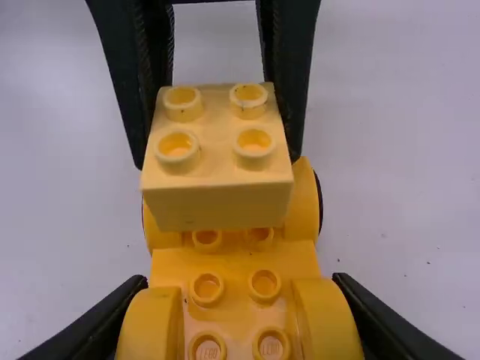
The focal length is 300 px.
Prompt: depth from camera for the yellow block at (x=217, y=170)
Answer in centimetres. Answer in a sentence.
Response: Measured from the camera, the yellow block at (x=217, y=170) is 6.6cm away.

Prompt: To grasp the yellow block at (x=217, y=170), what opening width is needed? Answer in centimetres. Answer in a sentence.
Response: The true width of the yellow block at (x=217, y=170) is 3.3cm.

